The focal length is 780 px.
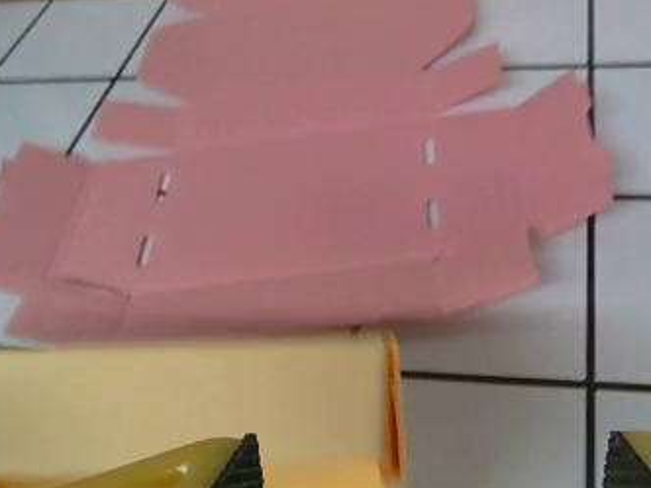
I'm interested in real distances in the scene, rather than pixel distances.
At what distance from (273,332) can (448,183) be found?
0.112m

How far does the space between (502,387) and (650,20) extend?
254 millimetres

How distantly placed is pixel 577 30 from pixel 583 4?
27mm

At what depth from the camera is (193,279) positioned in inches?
14.94

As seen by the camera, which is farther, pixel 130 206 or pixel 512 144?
pixel 130 206

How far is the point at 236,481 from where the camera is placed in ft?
0.289

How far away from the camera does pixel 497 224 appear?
35.1 centimetres

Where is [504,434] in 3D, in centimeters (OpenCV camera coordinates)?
(6.8, 7.2, 29.3)

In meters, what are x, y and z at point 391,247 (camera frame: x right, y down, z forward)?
(0.031, 0.002, 0.361)

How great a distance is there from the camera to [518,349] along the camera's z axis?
12.36 inches

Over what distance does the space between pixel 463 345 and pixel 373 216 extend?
0.086 meters

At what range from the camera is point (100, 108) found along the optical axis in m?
0.494

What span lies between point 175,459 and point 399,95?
1.203 ft

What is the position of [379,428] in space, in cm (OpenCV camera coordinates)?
(1.3, 4.4, 19.0)

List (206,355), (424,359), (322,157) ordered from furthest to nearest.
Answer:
(322,157)
(424,359)
(206,355)

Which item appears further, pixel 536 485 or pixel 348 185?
pixel 348 185

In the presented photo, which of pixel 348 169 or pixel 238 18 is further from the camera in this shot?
pixel 238 18

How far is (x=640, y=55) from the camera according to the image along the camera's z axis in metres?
0.410

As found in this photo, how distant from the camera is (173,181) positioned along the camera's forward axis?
43.1cm

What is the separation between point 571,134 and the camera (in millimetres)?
356

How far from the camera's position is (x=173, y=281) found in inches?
15.01

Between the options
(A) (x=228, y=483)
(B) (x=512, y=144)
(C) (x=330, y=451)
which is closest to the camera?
(A) (x=228, y=483)

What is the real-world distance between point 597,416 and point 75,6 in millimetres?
480
